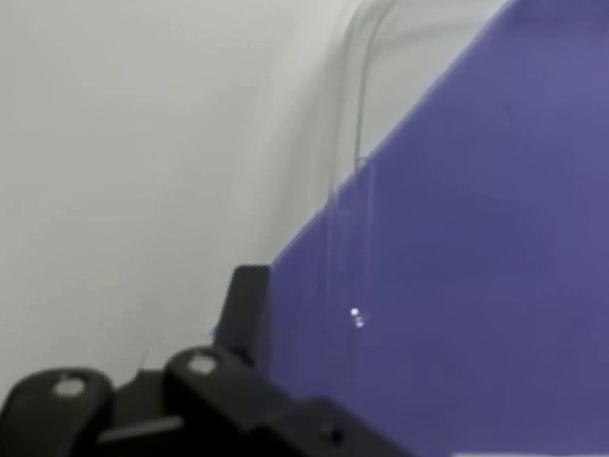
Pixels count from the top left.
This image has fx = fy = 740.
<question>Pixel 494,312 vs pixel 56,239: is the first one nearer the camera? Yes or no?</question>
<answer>no</answer>
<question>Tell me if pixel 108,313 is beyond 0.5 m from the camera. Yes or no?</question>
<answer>no</answer>
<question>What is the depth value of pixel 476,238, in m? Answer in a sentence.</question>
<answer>The distance between the lens and pixel 476,238 is 0.211 m.</answer>
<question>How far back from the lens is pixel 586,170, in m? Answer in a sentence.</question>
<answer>Pixel 586,170 sits 0.206 m from the camera.</answer>
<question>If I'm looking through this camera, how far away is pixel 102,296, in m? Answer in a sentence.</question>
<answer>From where the picture was taken, pixel 102,296 is about 0.203 m away.</answer>
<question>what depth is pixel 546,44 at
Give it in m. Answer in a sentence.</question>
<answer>Pixel 546,44 is at a depth of 0.188 m.</answer>
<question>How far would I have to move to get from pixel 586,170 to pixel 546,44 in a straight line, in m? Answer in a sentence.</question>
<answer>distance from pixel 586,170 to pixel 546,44 is roughly 0.040 m</answer>
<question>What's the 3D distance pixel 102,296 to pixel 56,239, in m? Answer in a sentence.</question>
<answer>The estimated distance from pixel 56,239 to pixel 102,296 is 0.020 m.</answer>
